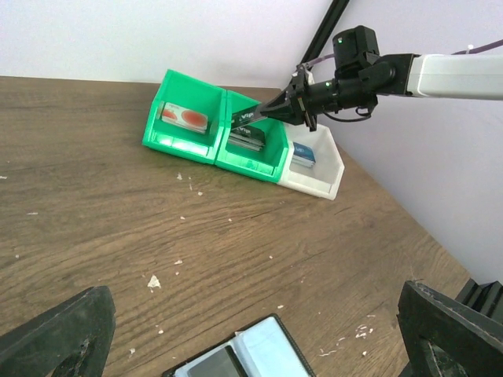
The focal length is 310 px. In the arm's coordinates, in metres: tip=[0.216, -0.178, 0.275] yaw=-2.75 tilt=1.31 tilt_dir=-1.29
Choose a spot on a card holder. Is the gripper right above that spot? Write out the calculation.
Card holder: at (238, 345)
Going straight down, the gripper lands: below the image
Error right in the image ≈ 0.085 m
Error up in the image ≈ 0.097 m
Image right, in the arm's axes = (cos(yaw), sin(yaw)) = (cos(-2.75), sin(-2.75)) = (-0.924, -0.382)
Image up, in the arm's axes = (-sin(yaw), cos(yaw)) = (0.382, -0.924)
Move = error right × image right + error up × image up = 0.085 × (-0.924, -0.382) + 0.097 × (0.382, -0.924) = (-0.041, -0.122) m
Goal = tip + move = (0.216, -0.178) + (-0.041, -0.122) = (0.175, -0.300) m
Distance to move = √((-0.041)² + (-0.122)²) = 0.129 m
Lined up (within 0.02 m)? 0.129 ≥ 0.02, so no
